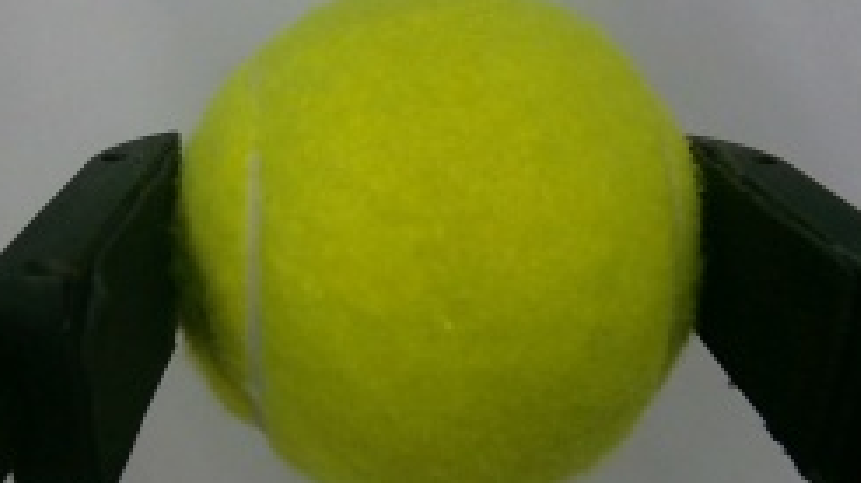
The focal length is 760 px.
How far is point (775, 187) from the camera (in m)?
0.081
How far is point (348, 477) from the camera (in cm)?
7.8
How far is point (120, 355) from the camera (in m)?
0.072
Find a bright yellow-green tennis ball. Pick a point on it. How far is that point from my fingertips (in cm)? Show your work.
Where the fingertips would meet: at (426, 183), depth ≈ 11.2 cm
Bright yellow-green tennis ball: at (435, 271), depth ≈ 7.0 cm
Forward = object depth − fingertip depth = 7.0 − 11.2 = -4.2 cm
Right of the fingertips ≈ -0.2 cm
Down from the fingertips ≈ 0.6 cm
Straight-line distance = √(forward² + right² + down²) = √((-4.2)² + (-0.2)² + 0.6²) = 4.2 cm
